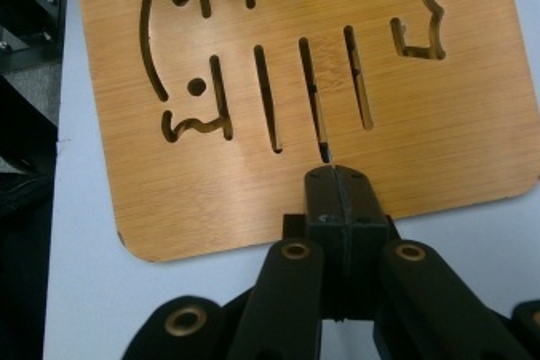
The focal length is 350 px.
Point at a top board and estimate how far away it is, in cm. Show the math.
Position in the image: (269, 76)
Edges: (100, 122), (524, 50)
Apparent size = √((524 - 100)² + (122 - 50)²) = 430 px
Actual size ≈ 14.5 cm
Distance from the camera = focal length × actual size / apparent size = 350 × 14.5 / 430 = 11.8 cm
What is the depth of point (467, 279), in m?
0.104
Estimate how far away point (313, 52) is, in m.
0.119
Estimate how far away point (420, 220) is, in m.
0.111
